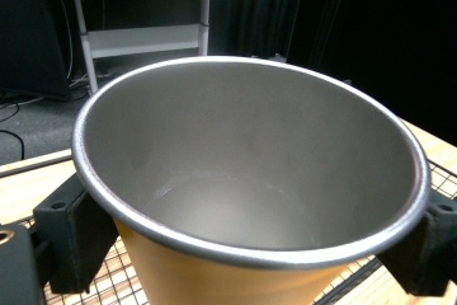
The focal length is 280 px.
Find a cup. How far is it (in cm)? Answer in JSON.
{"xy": [241, 191], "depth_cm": 12.2}
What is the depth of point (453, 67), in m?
0.920
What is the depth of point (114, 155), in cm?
7.5
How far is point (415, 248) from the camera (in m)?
0.064
